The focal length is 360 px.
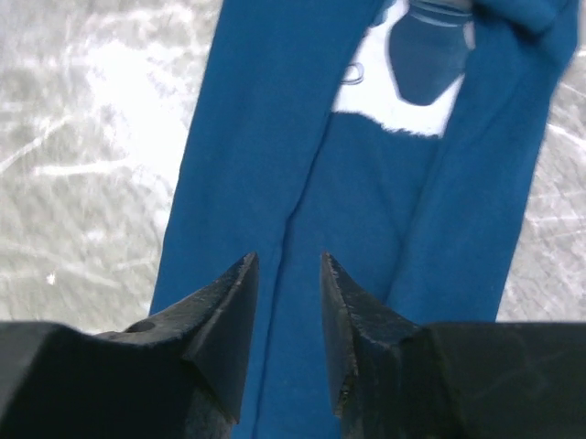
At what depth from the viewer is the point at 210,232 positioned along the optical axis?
262 millimetres

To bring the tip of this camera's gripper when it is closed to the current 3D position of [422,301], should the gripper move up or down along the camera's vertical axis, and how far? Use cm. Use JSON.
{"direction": "down", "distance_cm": 4.2}

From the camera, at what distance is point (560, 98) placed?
0.253m

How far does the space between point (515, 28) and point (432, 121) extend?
0.272ft

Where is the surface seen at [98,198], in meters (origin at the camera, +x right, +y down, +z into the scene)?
(-0.152, -0.015, 0.269)

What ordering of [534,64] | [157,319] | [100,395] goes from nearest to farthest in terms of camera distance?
[100,395], [157,319], [534,64]

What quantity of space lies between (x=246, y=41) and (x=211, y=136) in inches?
2.74

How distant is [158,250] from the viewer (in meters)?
0.270

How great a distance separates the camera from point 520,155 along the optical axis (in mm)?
246

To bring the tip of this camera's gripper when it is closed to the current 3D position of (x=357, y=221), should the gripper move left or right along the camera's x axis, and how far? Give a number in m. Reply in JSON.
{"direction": "right", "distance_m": 0.046}

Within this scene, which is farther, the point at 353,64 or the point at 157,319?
the point at 353,64

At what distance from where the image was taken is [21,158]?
269 mm

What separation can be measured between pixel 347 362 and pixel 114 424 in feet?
0.140

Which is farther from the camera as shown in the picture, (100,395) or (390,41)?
(390,41)

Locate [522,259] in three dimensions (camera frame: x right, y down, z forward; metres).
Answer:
(0.163, 0.030, 0.261)

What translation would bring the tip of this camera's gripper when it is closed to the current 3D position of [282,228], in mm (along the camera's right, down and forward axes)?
(-8, -11, 110)

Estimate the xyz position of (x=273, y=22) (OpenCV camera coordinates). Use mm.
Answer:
(-18, -133, 243)

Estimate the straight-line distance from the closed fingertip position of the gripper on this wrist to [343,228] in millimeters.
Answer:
114

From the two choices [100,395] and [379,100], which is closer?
[100,395]

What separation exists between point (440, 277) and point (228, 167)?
17.1 centimetres

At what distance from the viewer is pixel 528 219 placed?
26.0 centimetres

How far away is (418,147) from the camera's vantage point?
25.4 cm

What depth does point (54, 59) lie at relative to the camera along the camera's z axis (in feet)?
0.863

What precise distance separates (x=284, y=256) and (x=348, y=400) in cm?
19.3

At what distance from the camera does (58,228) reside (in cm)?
27.1

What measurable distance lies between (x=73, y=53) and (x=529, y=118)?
33.0 centimetres

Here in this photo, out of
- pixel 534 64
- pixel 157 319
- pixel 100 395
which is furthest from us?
pixel 534 64
